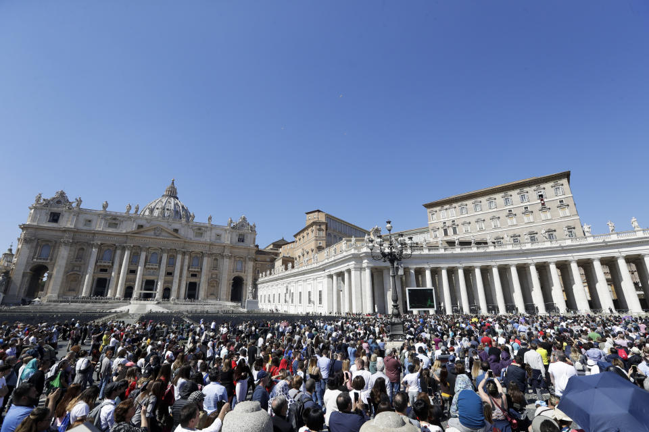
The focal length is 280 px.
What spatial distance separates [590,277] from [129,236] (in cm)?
8025

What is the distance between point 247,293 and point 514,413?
6984cm

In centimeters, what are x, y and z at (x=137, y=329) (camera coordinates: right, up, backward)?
(-1067, -650, -1627)

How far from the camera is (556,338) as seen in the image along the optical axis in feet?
36.3

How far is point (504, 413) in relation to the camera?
4621 millimetres

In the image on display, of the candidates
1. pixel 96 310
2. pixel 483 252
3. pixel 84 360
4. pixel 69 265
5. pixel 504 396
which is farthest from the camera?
pixel 69 265

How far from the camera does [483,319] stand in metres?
21.8

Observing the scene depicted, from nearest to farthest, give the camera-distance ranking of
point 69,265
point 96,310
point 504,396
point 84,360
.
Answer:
point 504,396 < point 84,360 < point 96,310 < point 69,265

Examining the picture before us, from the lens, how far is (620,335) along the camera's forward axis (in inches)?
408

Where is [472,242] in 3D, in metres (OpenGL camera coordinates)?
(18.40, -3.31, -35.34)

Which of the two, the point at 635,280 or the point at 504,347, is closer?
the point at 504,347

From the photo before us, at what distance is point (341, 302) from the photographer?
37.7m

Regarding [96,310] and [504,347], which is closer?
[504,347]

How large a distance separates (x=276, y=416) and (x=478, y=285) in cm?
3589

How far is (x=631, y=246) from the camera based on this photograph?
30.4 meters

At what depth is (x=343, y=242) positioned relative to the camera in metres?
36.7

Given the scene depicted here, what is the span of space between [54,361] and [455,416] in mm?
10284

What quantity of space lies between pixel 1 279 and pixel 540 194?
82075 mm

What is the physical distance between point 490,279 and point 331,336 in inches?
1236

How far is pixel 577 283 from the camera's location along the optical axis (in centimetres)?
3256

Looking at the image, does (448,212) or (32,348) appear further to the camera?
(448,212)

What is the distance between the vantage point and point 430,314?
31.6 m

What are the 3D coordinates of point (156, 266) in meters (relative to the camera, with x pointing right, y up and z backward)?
(-37.03, -11.25, -62.81)
